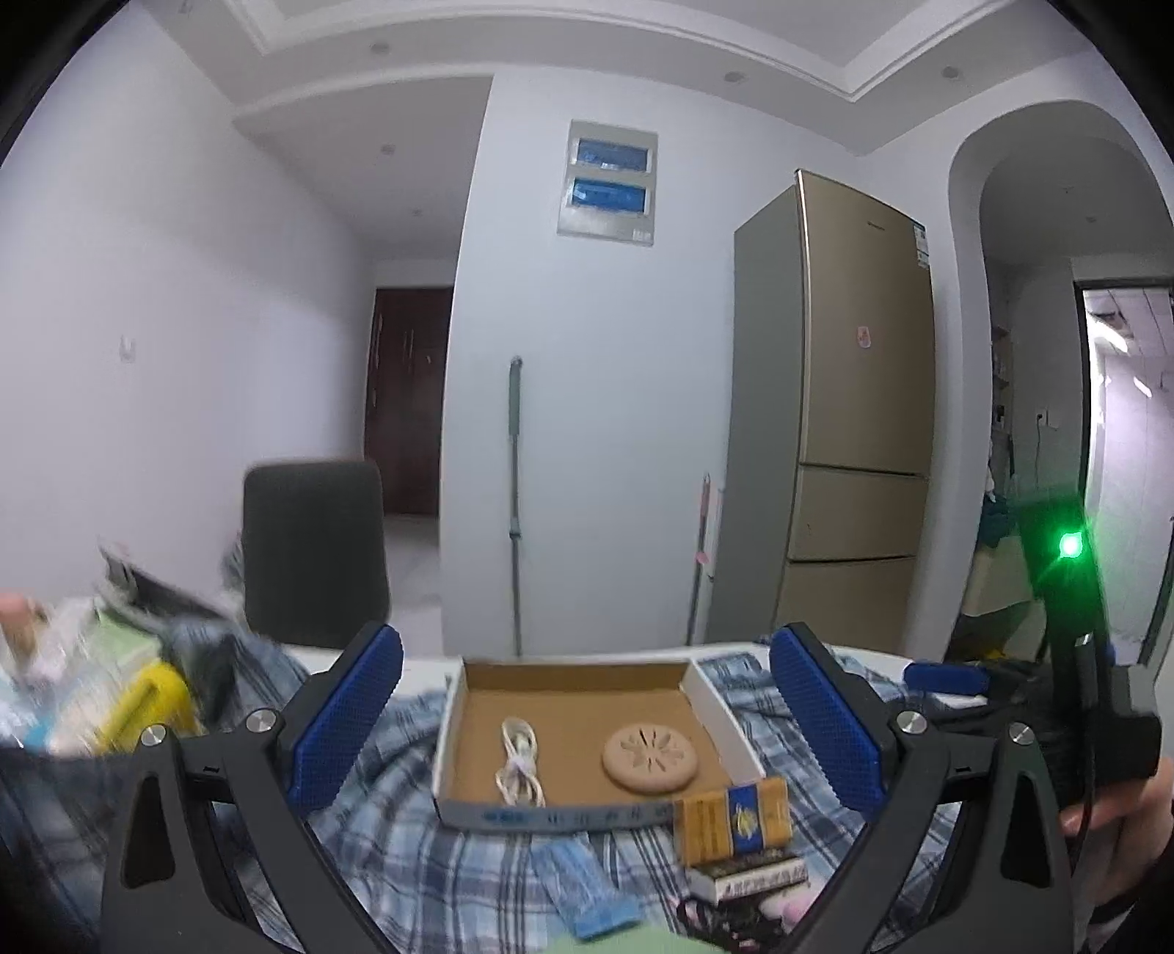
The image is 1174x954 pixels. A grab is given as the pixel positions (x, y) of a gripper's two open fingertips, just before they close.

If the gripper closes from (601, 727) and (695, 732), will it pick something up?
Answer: No

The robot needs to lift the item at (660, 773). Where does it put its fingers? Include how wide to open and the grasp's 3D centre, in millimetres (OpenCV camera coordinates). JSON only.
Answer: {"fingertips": [[599, 752], [700, 769]], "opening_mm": 90, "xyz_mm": [54, 231, 338]}

